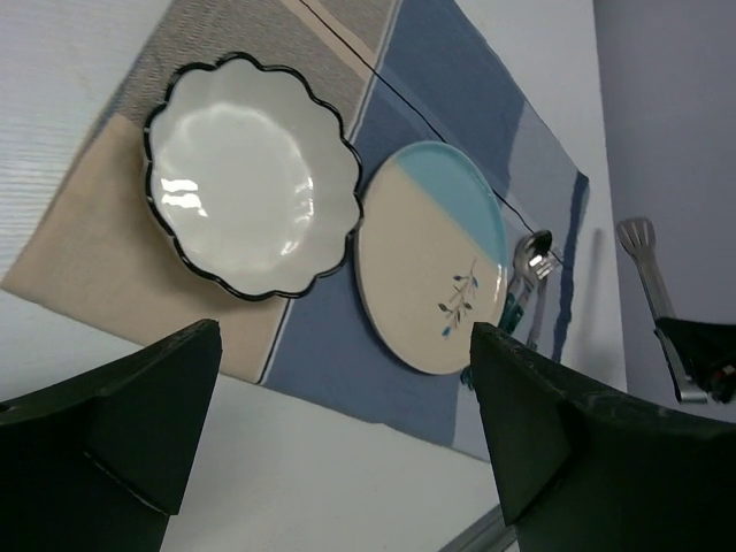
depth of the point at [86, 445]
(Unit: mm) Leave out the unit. 79
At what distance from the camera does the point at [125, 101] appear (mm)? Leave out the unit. 246
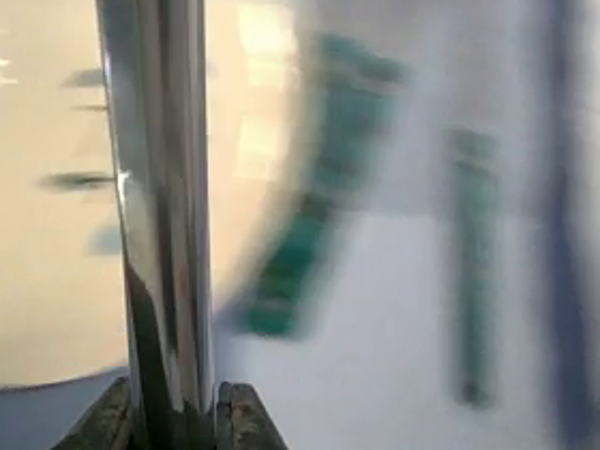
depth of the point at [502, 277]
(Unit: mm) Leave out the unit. 375
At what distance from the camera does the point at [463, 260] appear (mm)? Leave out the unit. 363
